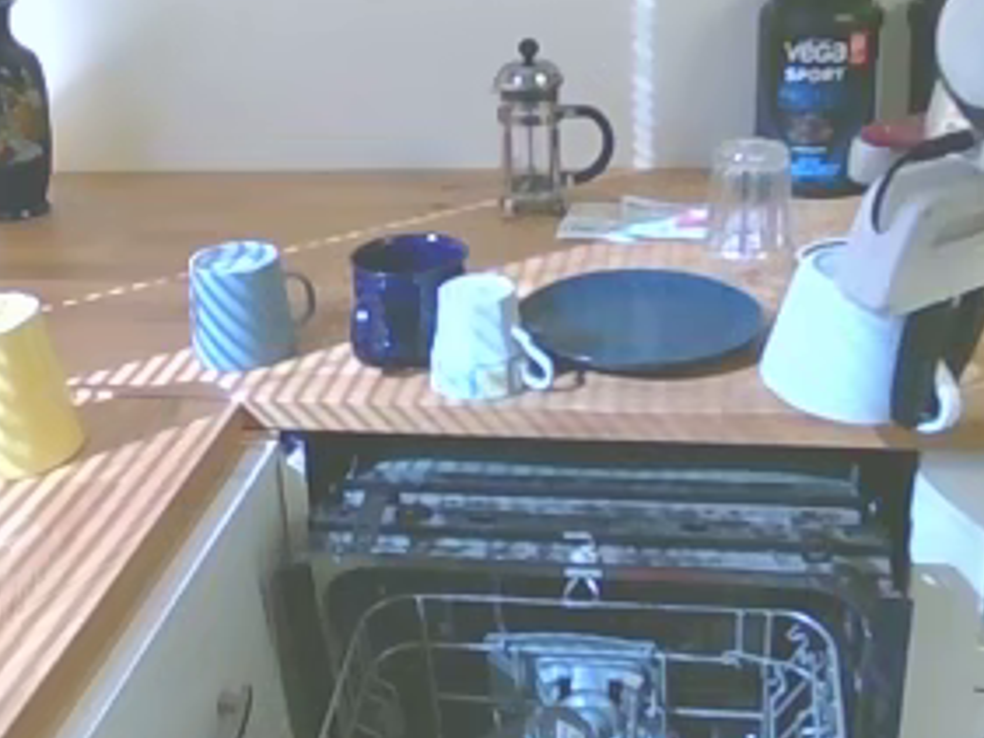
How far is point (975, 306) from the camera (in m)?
0.811
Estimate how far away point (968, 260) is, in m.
0.769
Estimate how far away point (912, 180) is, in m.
0.728
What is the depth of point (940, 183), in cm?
72.5
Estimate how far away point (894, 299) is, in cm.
74.5
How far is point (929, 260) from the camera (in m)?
0.747
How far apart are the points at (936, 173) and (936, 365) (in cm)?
13.7
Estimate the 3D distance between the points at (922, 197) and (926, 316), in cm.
11.6
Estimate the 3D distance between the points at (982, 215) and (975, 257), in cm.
2.5
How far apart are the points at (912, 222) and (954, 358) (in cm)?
13.9
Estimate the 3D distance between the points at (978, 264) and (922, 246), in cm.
6.1
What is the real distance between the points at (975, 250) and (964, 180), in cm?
5.2
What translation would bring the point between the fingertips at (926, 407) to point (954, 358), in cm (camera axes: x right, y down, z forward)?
0.5, -3.1, -3.1
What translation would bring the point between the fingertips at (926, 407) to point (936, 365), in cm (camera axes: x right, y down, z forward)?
-0.7, -2.6, -3.5
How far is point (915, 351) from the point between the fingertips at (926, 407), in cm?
4.5
